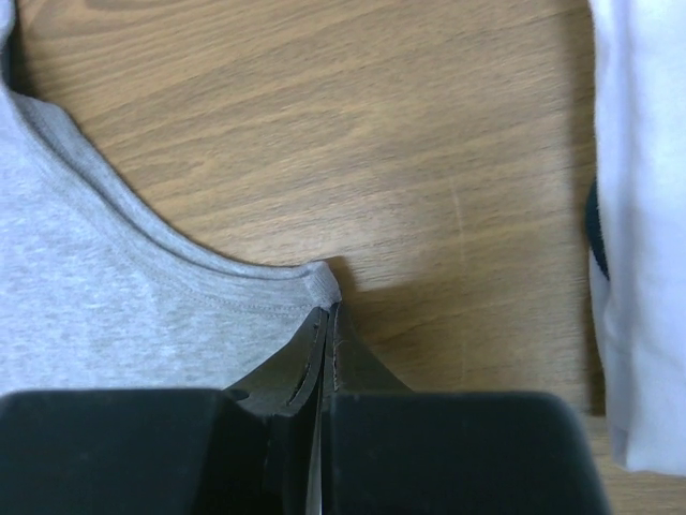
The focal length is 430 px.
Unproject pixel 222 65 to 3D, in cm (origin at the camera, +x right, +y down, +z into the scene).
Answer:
(-4.6, -7.3, 15.8)

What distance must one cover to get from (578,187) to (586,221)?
0.011 m

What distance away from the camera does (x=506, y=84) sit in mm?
130

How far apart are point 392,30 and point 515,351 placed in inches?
4.44

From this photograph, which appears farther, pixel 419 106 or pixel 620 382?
pixel 419 106

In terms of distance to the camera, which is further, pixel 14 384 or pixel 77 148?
pixel 14 384

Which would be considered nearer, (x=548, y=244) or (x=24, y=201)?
(x=548, y=244)

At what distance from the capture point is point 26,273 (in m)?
0.200

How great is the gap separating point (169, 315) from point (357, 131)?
0.109 meters

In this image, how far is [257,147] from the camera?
157mm

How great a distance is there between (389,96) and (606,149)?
0.220ft

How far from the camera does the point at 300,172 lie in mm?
154

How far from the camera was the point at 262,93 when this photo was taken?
0.505 ft

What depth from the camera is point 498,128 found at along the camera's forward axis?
0.433 ft

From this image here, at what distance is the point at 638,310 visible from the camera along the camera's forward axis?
107 mm

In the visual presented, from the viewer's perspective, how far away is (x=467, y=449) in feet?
0.102

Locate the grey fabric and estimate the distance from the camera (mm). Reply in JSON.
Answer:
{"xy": [107, 311], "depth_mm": 190}

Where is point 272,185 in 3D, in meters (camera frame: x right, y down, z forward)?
(-0.027, -0.028, 0.158)
